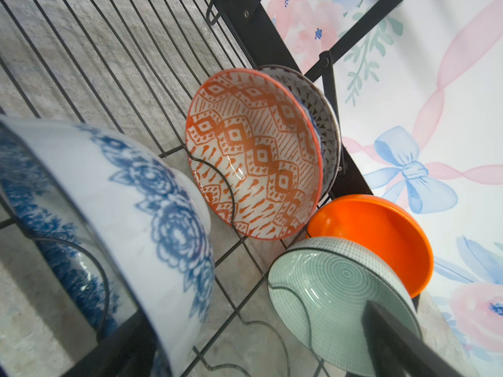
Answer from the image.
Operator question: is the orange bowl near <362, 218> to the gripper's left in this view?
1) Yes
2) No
2
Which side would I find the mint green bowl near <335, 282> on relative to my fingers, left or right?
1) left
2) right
2
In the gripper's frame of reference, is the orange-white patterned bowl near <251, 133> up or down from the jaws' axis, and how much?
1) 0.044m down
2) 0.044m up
2
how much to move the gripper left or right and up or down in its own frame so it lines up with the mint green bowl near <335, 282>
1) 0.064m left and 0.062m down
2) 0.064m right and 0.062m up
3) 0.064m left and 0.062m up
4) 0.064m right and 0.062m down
4
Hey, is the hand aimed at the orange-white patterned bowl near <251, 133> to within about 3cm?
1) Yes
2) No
2
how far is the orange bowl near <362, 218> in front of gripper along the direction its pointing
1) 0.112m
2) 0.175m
1
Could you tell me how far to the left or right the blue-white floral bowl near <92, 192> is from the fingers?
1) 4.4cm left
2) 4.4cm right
1
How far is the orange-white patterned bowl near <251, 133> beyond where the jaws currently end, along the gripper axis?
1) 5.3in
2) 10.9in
1
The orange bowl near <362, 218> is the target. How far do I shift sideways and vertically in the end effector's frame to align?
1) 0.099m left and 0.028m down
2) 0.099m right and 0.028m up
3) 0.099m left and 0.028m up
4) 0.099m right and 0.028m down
4
